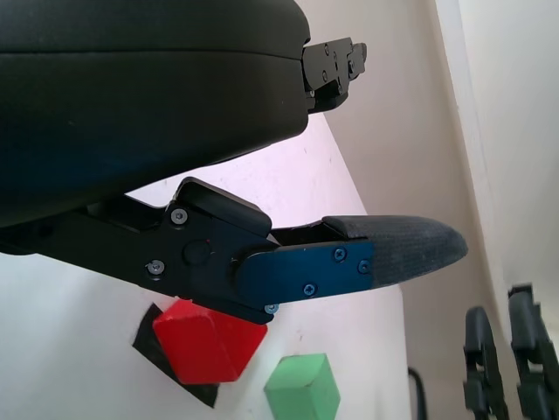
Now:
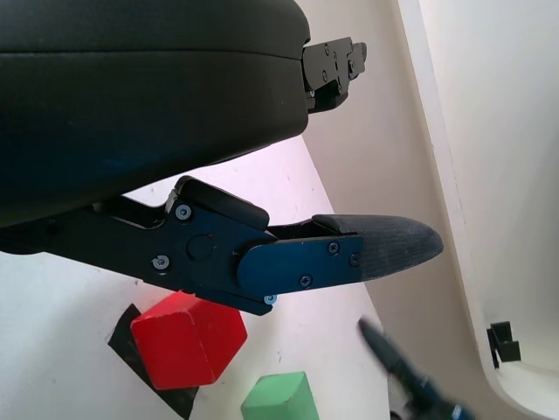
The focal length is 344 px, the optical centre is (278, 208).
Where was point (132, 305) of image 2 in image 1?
[153, 305]
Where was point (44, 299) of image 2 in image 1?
[66, 312]
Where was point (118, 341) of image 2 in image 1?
[142, 342]
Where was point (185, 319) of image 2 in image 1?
[206, 323]
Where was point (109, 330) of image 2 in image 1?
[132, 332]
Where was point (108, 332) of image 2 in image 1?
[132, 334]
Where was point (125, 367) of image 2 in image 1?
[150, 364]
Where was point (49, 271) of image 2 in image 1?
[68, 284]
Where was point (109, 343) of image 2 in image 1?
[133, 345]
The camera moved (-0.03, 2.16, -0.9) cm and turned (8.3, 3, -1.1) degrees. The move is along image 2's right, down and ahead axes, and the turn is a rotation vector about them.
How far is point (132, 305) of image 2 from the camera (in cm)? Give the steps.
In image 1: (153, 305)
Lens distortion: small
Without the rotation = (153, 305) rotated by (-8.3, -3, 1.1) degrees = (122, 361)
Disparity in y = 361 - 305 = 56 px
Pixels from centre = 361 - 208 = 153 px
Depth = (focal length · move down - pixels from centre · move ahead) / disparity = (344 · 2.16 - 153 · (-0.9)) / 56 = (743.04 - (-137.7)) / 56 = 880.74 / 56 = 15.7 cm
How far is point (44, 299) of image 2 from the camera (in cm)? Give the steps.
In image 1: (66, 312)
Lens distortion: small
Without the rotation = (66, 312) rotated by (-8.3, -3, 1.1) degrees = (24, 370)
Disparity in y = 370 - 299 = 71 px
Pixels from centre = 370 - 208 = 162 px
Depth = (focal length · move down - pixels from centre · move ahead) / disparity = (344 · 2.16 - 162 · (-0.9)) / 71 = (743.04 - (-145.8)) / 71 = 888.84 / 71 = 12.5 cm
